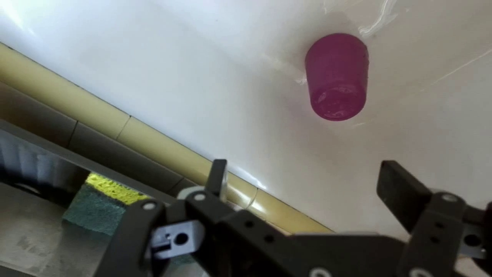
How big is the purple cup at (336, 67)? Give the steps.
Physical size ≈ 10.3 cm
Edge pixels: (334, 33), (341, 120)
Size in the image = √((341 - 334)² + (120 - 33)²) = 87 px
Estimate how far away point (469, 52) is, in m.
0.317
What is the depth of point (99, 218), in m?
0.224
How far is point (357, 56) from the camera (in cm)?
30.9
